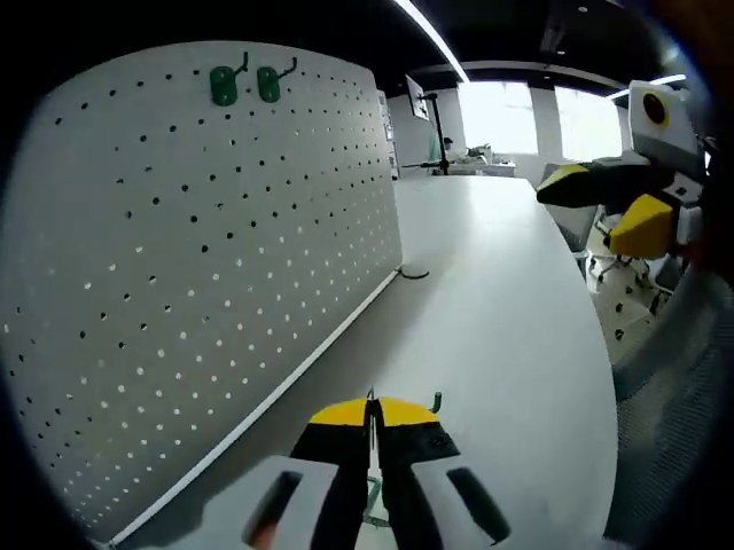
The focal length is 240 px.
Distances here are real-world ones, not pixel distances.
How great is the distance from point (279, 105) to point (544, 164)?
6.01 meters

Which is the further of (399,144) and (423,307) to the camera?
(399,144)

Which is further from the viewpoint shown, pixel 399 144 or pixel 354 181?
pixel 399 144

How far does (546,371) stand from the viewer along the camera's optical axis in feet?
0.67

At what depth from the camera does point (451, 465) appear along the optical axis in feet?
0.16

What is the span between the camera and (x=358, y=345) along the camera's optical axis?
0.30m

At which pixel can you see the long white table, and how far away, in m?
(493, 321), 0.294 m

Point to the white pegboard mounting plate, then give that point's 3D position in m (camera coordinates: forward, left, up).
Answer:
(195, 287), at (0.156, 0.138, -0.002)

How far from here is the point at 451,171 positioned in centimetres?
295.8

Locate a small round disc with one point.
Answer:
(413, 273)

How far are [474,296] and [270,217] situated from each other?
0.989 feet

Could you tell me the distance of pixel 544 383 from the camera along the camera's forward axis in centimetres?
19.3

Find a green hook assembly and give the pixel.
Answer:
(436,401)

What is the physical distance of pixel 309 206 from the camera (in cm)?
24.7

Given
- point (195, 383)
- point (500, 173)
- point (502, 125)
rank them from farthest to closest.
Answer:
point (502, 125), point (500, 173), point (195, 383)

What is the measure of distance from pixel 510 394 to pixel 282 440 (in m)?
0.23

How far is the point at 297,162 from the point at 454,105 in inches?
234.32

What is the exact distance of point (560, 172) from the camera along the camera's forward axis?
0.11 meters

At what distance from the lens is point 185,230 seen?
14.2 centimetres

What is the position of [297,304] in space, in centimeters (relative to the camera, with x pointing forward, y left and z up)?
(25.7, 7.9, -2.2)

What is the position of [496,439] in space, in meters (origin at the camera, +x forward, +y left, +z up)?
(0.161, -0.111, -0.137)
